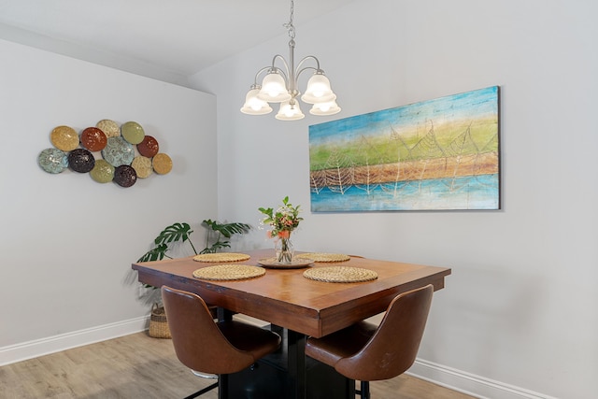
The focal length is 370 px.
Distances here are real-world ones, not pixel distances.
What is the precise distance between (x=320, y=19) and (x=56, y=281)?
3.06m

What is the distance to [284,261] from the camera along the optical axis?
2045mm

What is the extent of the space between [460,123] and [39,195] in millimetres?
3157

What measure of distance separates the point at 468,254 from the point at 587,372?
79cm

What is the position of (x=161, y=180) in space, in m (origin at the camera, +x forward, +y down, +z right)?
(3.74, -0.19, -1.38)

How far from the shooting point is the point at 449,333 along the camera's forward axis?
2.39 metres

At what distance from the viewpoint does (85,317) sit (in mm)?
3205

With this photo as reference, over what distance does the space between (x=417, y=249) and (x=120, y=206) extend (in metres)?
2.63

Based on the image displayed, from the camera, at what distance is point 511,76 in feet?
6.99

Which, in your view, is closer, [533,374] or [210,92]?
[533,374]

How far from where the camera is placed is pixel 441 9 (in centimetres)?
241

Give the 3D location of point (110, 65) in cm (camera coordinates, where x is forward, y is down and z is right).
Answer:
(378, -135, -191)

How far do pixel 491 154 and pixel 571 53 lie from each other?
0.62m

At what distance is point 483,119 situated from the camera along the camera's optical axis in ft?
7.22

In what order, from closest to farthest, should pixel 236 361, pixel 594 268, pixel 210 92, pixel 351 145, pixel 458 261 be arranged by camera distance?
pixel 236 361
pixel 594 268
pixel 458 261
pixel 351 145
pixel 210 92

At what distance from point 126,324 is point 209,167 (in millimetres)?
1764

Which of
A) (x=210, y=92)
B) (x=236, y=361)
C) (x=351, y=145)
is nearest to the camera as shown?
(x=236, y=361)

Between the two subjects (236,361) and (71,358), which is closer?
(236,361)

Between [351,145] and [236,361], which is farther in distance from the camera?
[351,145]

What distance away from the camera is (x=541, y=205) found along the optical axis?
6.65 feet

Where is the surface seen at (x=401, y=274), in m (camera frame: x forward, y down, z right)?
(1.81, 0.36, 0.50)

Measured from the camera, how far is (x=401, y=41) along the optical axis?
2.60 m

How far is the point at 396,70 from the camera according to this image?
2.63 m
